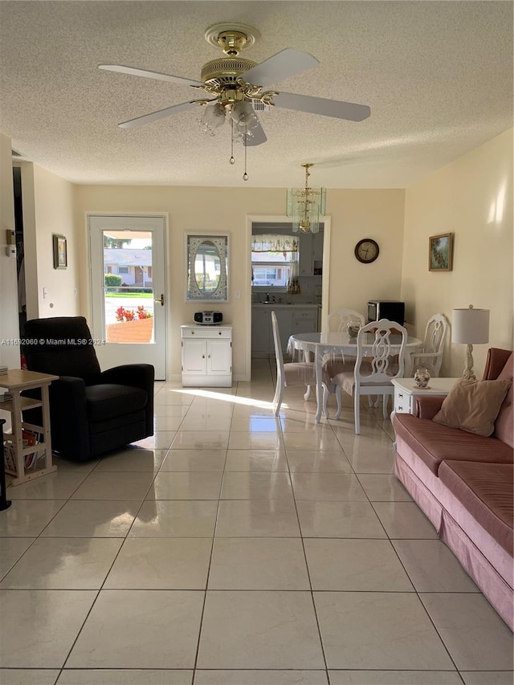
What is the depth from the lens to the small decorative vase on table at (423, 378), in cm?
358.6
